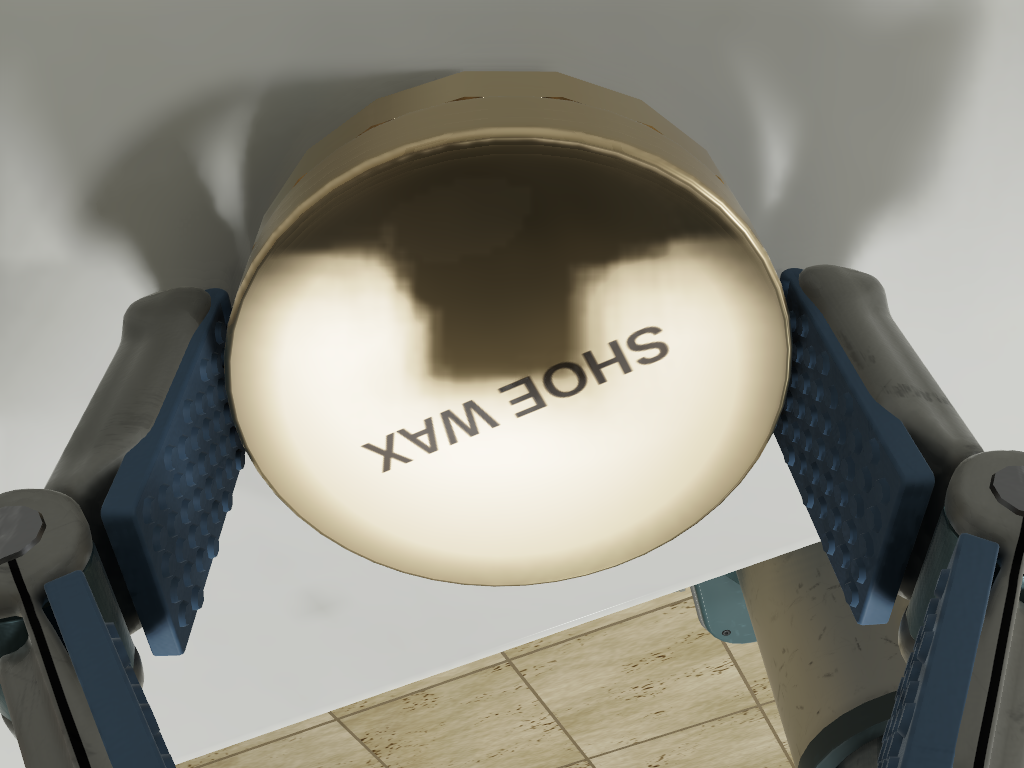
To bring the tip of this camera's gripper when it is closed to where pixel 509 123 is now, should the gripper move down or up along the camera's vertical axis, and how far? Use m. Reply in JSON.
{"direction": "up", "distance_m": 0.028}

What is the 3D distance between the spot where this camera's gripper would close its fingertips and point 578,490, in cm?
2.0

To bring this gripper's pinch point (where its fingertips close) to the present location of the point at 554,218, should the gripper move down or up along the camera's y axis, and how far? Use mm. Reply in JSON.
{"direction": "up", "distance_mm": 19}

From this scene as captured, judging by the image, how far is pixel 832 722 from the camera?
604mm

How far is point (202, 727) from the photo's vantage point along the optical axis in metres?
0.208

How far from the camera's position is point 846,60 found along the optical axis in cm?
12.8

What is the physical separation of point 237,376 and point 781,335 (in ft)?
0.233

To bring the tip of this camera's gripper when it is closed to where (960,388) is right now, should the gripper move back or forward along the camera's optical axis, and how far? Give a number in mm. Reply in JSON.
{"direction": "forward", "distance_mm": 25}

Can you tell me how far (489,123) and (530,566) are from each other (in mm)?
71

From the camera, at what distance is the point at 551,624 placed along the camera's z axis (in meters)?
0.193

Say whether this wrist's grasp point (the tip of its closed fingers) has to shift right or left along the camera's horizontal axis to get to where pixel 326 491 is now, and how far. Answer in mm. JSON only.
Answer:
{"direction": "left", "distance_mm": 26}

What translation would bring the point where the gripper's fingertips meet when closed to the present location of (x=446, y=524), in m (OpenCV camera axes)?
(-0.009, 0.022, 0.008)

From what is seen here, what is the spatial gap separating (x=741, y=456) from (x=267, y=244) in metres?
0.071

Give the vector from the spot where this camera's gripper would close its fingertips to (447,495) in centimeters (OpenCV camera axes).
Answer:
(-0.9, 1.7, 0.5)

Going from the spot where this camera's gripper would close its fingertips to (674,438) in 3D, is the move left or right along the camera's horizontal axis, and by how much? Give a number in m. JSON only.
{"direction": "right", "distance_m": 0.023}

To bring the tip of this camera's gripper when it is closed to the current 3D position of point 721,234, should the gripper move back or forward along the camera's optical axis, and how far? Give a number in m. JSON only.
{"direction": "back", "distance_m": 0.019}

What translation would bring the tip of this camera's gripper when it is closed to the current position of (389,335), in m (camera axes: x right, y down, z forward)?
(-0.015, -0.005, -0.013)

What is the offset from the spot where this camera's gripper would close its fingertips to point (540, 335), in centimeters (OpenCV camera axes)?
(0.4, -0.5, -1.2)

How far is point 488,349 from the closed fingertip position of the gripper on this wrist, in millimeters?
11

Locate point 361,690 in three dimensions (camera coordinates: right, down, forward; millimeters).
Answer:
(-31, 64, 203)
